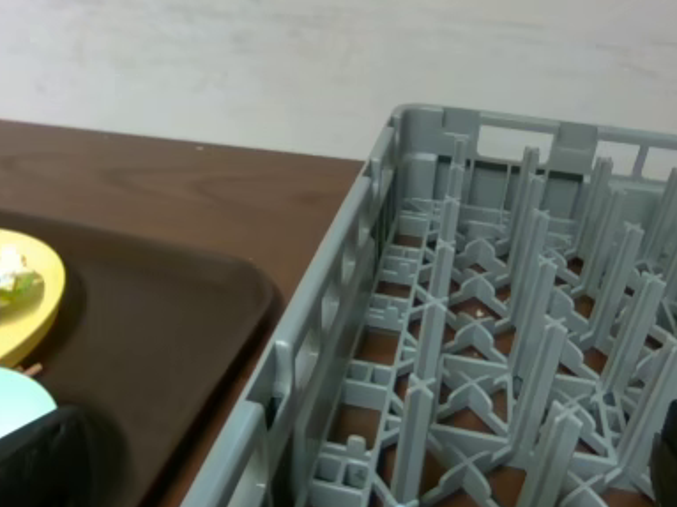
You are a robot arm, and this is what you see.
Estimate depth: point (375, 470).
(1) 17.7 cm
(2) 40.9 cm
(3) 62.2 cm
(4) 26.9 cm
(4) 26.9 cm
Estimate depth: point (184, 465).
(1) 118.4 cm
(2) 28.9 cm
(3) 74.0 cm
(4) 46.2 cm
(2) 28.9 cm
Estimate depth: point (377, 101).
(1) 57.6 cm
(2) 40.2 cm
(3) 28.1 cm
(1) 57.6 cm
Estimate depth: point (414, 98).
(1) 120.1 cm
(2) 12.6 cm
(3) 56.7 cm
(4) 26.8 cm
(3) 56.7 cm
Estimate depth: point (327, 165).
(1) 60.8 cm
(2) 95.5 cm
(1) 60.8 cm
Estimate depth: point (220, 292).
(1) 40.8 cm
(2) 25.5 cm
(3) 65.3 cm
(1) 40.8 cm
